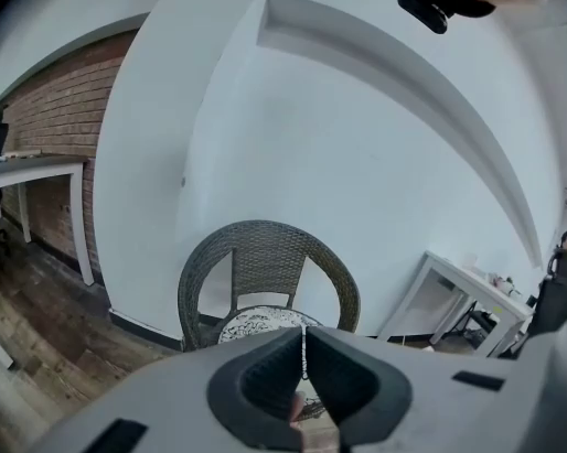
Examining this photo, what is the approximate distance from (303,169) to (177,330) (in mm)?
857

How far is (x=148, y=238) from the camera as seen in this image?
47.6 cm

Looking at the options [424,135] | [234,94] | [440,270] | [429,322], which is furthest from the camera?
[429,322]

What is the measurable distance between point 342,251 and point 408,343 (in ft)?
3.631

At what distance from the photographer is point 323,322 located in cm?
79.4

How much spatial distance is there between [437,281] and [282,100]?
1.198 metres

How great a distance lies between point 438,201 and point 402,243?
30.9 centimetres

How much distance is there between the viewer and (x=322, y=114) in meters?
0.560

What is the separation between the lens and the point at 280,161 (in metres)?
0.605

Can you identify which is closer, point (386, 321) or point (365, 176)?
point (365, 176)

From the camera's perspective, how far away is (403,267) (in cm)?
74.6

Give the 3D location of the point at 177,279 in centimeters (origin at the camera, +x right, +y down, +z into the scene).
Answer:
(-38.4, 18.1, 53.1)

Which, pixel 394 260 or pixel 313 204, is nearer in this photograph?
pixel 313 204

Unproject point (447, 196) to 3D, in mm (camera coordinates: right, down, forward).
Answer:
(864, -183, 647)

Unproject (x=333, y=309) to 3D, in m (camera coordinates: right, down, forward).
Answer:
(0.257, 0.430, 0.773)

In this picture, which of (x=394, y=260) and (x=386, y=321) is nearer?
(x=394, y=260)

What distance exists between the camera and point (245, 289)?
1.795 feet

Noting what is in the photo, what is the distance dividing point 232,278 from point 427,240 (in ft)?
3.185

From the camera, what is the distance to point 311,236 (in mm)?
629

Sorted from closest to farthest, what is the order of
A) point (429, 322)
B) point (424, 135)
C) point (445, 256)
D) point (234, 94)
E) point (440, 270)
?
1. point (234, 94)
2. point (424, 135)
3. point (440, 270)
4. point (445, 256)
5. point (429, 322)

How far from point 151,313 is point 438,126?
1.572 metres

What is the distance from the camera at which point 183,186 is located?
1.477 feet

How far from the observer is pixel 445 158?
595 mm
